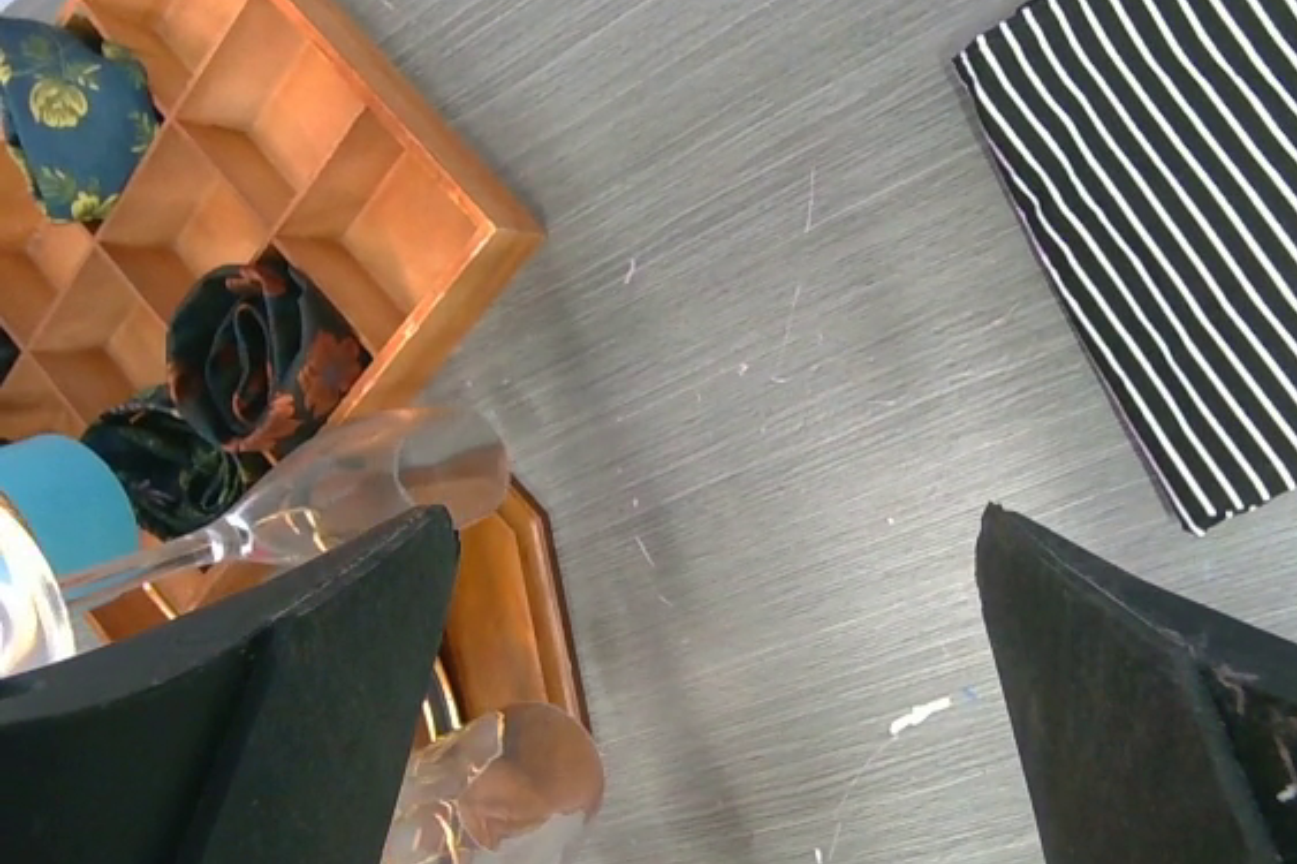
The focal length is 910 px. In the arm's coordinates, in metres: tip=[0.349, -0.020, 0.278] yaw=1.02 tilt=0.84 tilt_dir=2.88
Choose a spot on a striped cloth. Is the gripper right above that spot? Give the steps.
Striped cloth: at (1226, 114)
Where the gripper would land: (902, 416)
Offset right in the image ~ 0.123 m
Offset up in the image ~ 0.119 m
Image right, in the arm's axes = (cos(yaw), sin(yaw)) = (cos(1.02), sin(1.02)) = (0.523, 0.852)
Image up, in the arm's axes = (-sin(yaw), cos(yaw)) = (-0.852, 0.523)
Move = offset right * image right + offset up * image up = 0.123 * (0.523, 0.852) + 0.119 * (-0.852, 0.523) = (-0.037, 0.167) m
Target = tip + move = (0.349, -0.020) + (-0.037, 0.167) = (0.312, 0.147) m
Length of the move = sqrt((-0.037)**2 + 0.167**2) = 0.171 m
Lined up (within 0.02 m)? 0.171 >= 0.02, so no
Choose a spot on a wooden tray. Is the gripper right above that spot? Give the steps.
Wooden tray: at (300, 148)
Where the gripper would land: (902, 416)
Offset right in the image ~ -0.318 m
Offset up in the image ~ 0.137 m
Image right, in the arm's axes = (cos(yaw), sin(yaw)) = (cos(1.02), sin(1.02)) = (0.523, 0.852)
Image up, in the arm's axes = (-sin(yaw), cos(yaw)) = (-0.852, 0.523)
Move = offset right * image right + offset up * image up = -0.318 * (0.523, 0.852) + 0.137 * (-0.852, 0.523) = (-0.283, -0.199) m
Target = tip + move = (0.349, -0.020) + (-0.283, -0.199) = (0.066, -0.219) m
Length of the move = sqrt((-0.283)**2 + (-0.199)**2) = 0.346 m
Lined up (within 0.02 m)? 0.346 >= 0.02, so no
